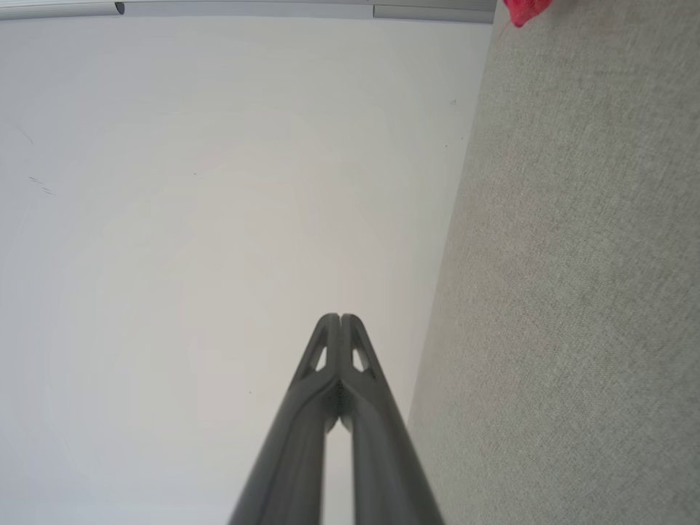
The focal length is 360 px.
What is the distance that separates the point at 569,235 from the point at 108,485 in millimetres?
925

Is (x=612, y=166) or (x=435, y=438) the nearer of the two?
(x=612, y=166)

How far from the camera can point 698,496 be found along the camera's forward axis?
0.401 feet

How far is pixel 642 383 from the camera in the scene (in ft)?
0.480

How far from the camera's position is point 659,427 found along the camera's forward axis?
0.139 meters

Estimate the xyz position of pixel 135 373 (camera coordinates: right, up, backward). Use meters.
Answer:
(-0.381, -0.199, -0.618)

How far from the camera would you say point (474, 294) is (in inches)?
12.08

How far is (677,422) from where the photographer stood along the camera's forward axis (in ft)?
0.431

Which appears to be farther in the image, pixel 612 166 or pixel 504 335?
pixel 504 335

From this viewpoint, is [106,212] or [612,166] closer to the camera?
[612,166]

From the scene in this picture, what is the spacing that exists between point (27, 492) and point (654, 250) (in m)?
1.094

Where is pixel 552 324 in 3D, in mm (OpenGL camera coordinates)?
(112, -34, -201)

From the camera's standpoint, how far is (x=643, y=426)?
0.477 ft

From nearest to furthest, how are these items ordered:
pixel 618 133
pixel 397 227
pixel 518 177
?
1. pixel 618 133
2. pixel 518 177
3. pixel 397 227

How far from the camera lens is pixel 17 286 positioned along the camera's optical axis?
0.548 metres

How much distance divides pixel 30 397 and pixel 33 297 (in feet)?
0.688

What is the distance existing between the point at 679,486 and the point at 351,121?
502 mm

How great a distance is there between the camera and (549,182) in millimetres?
208

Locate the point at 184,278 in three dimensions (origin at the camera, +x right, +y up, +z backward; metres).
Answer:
(-0.270, -0.026, -0.570)

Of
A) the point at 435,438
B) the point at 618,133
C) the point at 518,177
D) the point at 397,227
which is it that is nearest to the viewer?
the point at 618,133

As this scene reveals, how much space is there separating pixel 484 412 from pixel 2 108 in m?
0.707

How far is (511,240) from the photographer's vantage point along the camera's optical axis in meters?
0.247

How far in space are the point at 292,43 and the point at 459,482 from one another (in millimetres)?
555
